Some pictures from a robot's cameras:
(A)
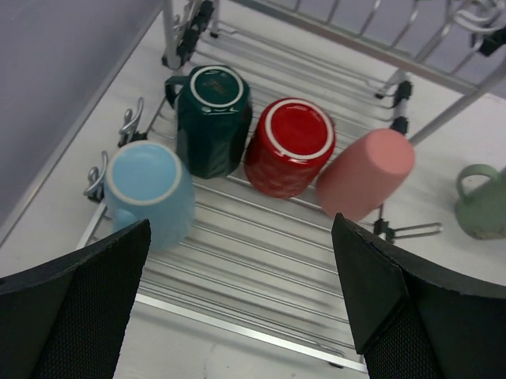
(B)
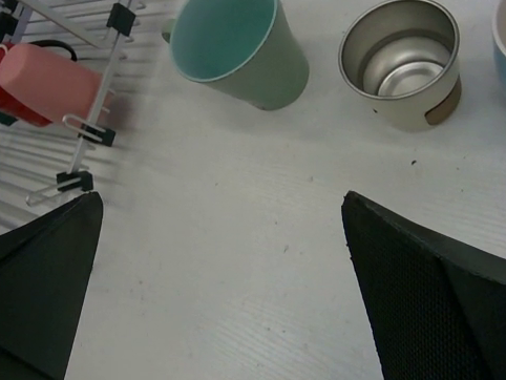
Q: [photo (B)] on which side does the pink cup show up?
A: left
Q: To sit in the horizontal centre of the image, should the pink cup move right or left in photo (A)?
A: left
